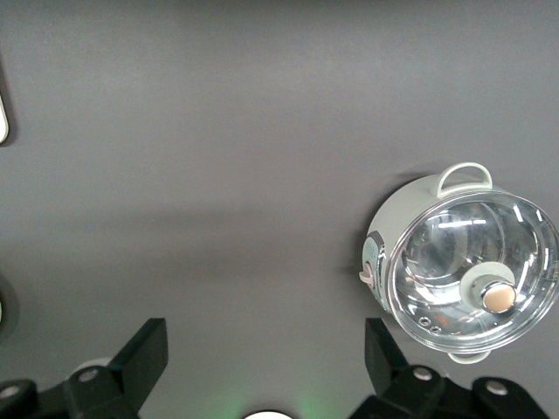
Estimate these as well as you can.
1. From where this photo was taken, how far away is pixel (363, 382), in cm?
66.6 cm
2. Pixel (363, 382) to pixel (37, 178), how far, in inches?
27.6 in
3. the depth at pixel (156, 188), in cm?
56.1 cm
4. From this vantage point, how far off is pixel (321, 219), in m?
0.576 m
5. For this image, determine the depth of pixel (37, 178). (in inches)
21.9 in
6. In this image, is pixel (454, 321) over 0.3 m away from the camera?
yep
